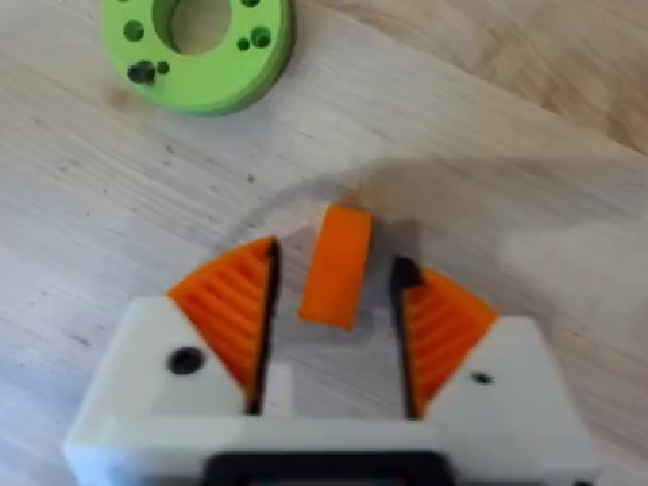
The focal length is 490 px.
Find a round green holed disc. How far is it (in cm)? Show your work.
Position in the image: (209, 83)
Edges: (112, 58), (288, 58)
Size in pixels = 288 - 112 = 176 px
Actual size ≈ 8.3 cm
Depth = focal length · actual size / size in pixels = 490 · 8.3 / 176 = 23.1 cm
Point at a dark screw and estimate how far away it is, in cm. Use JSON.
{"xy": [141, 72], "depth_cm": 22.9}
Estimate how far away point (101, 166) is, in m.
0.258
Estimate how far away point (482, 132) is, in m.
0.245
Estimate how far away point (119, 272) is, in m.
0.261
